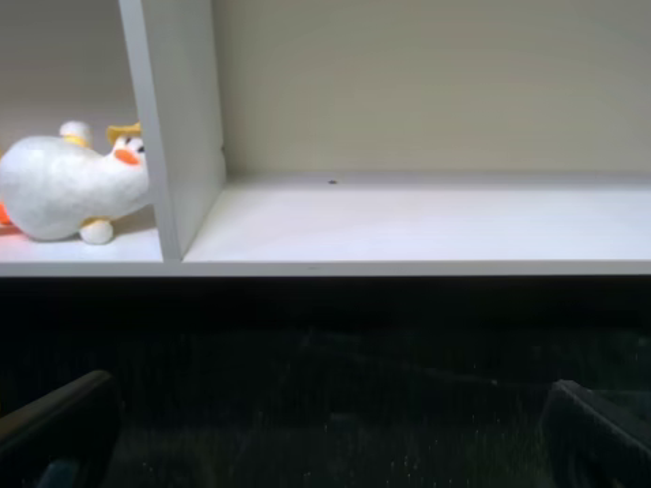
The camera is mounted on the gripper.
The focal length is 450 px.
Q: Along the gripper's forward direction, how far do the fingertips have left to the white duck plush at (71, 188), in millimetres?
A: ~219 mm.
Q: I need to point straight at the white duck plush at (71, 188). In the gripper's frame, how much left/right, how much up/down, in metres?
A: Left by 0.188 m, then down by 0.039 m.
